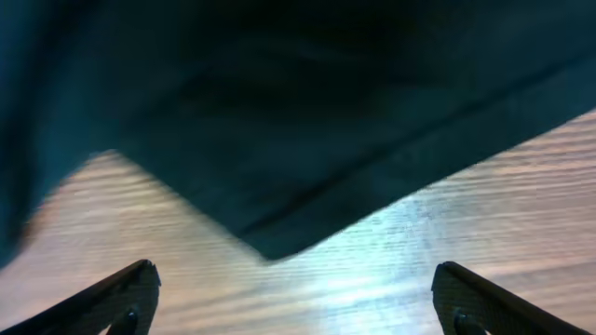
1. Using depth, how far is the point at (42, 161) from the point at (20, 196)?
I get 2.8 cm.
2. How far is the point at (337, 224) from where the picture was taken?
About 13.5 cm.
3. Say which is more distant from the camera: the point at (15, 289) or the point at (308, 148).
Farther: the point at (15, 289)
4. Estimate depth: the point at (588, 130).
10.6 cm.
